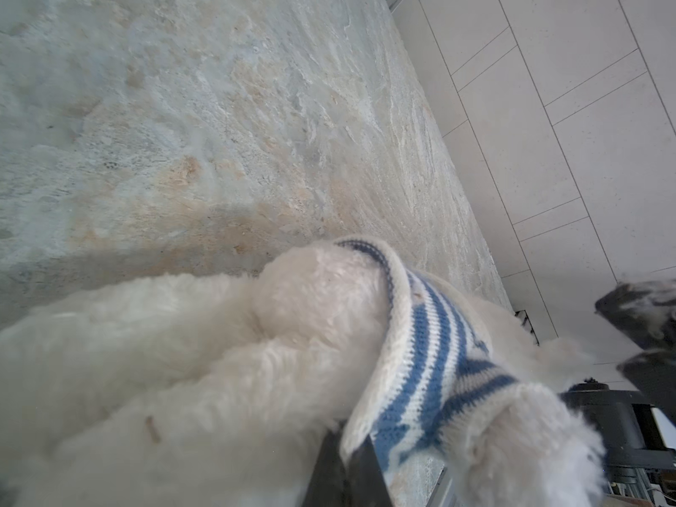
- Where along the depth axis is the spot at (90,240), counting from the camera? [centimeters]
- 15.3 centimeters
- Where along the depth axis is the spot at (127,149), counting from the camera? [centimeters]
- 18.1 centimeters
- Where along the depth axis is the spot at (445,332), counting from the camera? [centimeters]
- 11.5 centimeters
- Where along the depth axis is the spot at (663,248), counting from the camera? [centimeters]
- 47.5 centimeters
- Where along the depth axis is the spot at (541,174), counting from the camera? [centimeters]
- 56.3 centimeters
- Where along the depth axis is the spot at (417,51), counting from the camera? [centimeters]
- 66.8 centimeters
